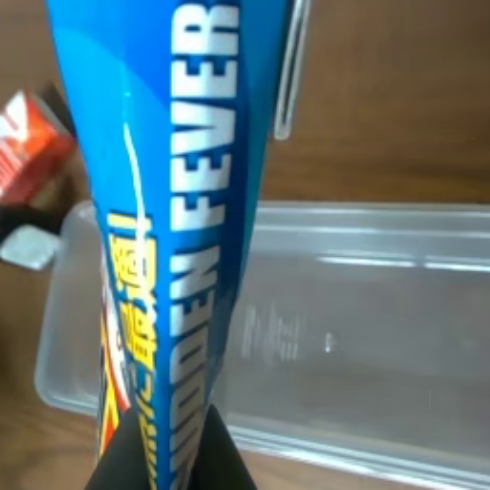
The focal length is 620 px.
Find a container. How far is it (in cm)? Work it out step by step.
Location: (449, 365)
Endpoints: (429, 487), (486, 207)
Span in pixels = sqrt((486 - 429)^2 + (487 - 207)^2) = 286 px
Physical span ≈ 16.7 cm
Depth = focal length * physical span / span in pixels = 620 * 16.7 / 286 = 36.2 cm
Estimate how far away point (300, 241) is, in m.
0.438
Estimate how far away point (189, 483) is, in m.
0.075
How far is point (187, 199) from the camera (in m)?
0.066
